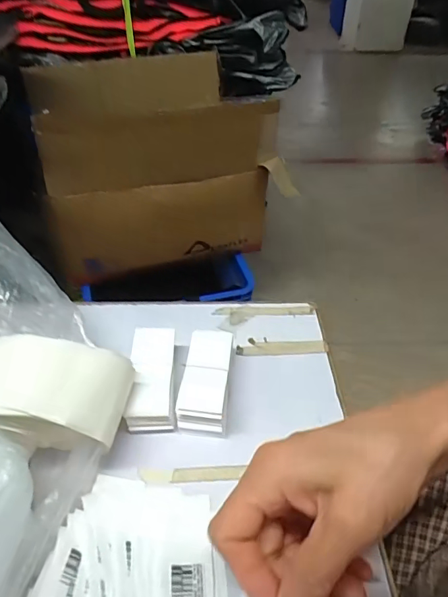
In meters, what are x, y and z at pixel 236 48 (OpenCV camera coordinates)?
(0.036, -0.692, 1.256)

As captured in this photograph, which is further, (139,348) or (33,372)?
(139,348)

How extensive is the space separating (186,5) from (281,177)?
0.624 m

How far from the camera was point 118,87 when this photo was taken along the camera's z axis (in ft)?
3.917

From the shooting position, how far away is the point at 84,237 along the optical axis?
101.3 cm

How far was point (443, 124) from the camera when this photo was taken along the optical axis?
2.403 meters

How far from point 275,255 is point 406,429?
1.637 m

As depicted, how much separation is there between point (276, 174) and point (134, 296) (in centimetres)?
44.5

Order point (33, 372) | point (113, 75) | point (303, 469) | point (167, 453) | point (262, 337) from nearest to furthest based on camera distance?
point (303, 469) → point (33, 372) → point (167, 453) → point (262, 337) → point (113, 75)

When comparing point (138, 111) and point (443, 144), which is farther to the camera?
point (443, 144)

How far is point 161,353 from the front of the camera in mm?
337

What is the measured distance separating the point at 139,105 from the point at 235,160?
1.378 ft

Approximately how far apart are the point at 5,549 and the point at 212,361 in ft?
0.558

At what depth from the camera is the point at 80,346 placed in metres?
0.283

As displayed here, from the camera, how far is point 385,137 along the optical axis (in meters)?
2.504

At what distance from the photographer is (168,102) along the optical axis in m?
1.291

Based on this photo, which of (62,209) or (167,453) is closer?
(167,453)

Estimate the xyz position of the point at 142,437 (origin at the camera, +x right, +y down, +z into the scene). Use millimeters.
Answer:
(-56, 96, 313)

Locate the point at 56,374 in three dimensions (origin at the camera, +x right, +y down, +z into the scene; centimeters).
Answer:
(-9.9, 4.5, 26.8)

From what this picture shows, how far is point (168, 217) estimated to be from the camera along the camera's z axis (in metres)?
1.034

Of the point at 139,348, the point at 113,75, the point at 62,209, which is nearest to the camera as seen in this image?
the point at 139,348

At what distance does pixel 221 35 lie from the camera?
1.274 m

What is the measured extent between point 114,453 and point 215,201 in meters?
0.825
